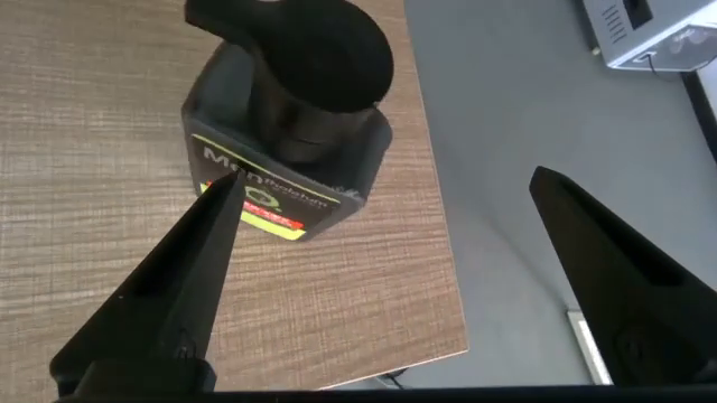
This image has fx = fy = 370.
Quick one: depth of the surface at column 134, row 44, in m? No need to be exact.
0.20 meters

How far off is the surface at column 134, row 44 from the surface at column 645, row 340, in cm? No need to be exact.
26 centimeters

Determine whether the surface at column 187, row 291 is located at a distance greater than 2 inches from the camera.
yes

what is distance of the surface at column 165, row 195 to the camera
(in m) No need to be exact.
0.19 meters

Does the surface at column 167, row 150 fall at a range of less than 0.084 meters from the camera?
no

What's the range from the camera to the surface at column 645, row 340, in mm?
75 millimeters

